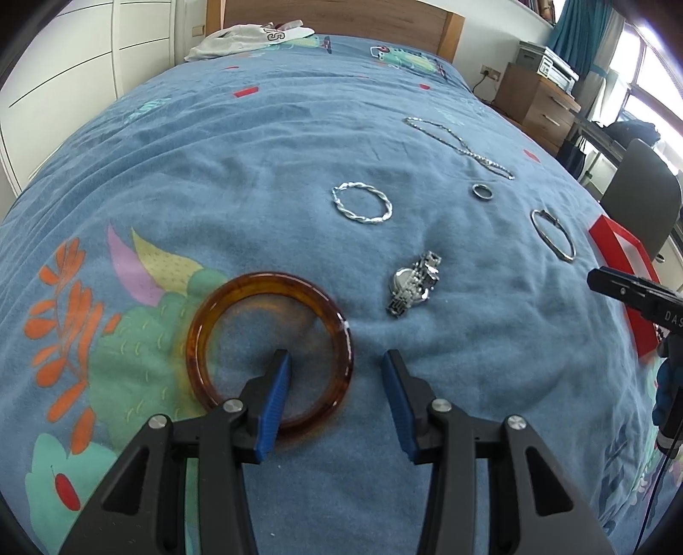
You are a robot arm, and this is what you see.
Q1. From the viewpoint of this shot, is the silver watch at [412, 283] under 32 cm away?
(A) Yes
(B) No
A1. A

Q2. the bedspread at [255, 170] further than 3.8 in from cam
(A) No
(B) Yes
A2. B

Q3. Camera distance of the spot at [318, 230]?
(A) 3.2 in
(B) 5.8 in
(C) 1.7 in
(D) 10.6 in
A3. B

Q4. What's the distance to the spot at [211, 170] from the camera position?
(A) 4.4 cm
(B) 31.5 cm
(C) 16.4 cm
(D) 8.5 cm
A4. C

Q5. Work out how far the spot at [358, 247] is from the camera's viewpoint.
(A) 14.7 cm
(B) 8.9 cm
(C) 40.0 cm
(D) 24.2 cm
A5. A

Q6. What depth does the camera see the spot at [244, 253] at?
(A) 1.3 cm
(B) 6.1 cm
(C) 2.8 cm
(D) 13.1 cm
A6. D

